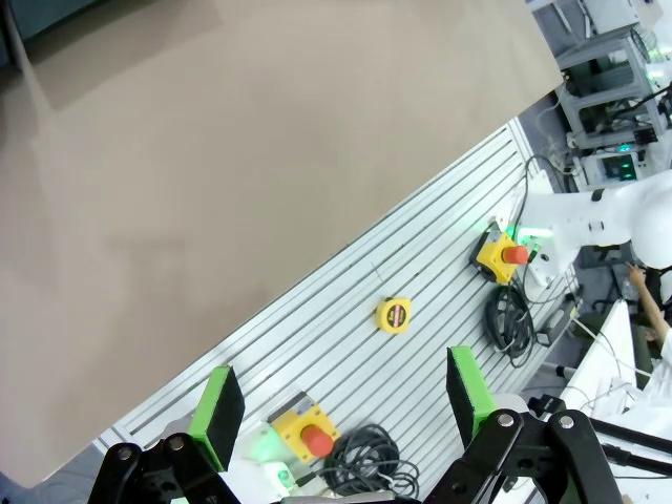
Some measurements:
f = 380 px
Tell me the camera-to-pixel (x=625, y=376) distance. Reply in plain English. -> The z-distance from the camera to pixel (x=625, y=376) is 917 millimetres.
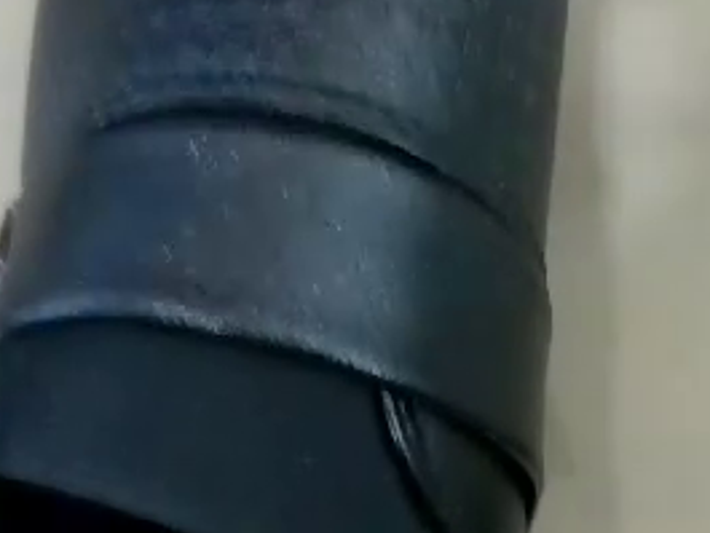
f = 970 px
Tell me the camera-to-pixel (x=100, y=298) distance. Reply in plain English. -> The z-distance from the camera to pixel (x=100, y=298) is 101 millimetres.
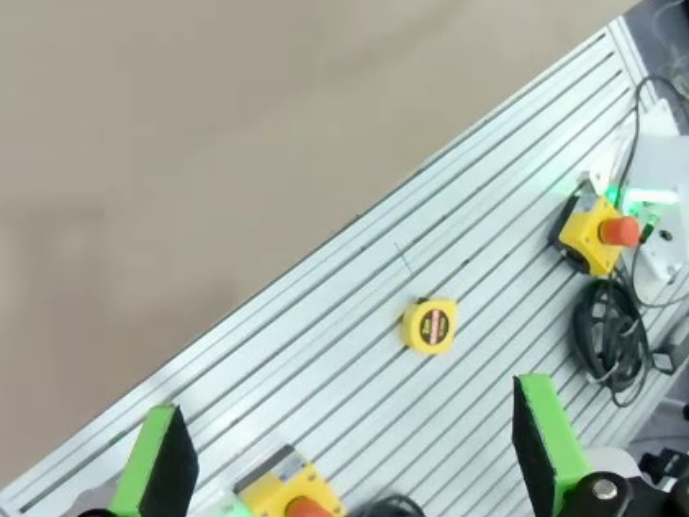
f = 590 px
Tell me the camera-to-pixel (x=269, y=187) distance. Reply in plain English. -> The z-distance from the camera to pixel (x=269, y=187) is 419 millimetres.
